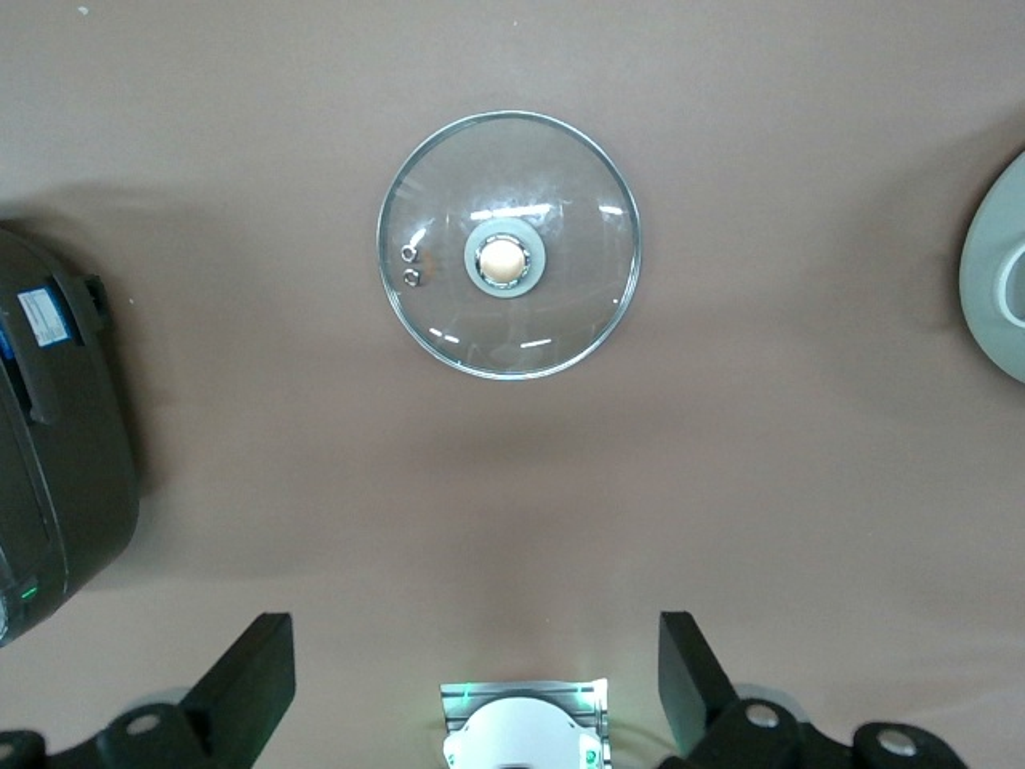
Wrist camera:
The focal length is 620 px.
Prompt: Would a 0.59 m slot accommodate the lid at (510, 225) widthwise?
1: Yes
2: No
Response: 1

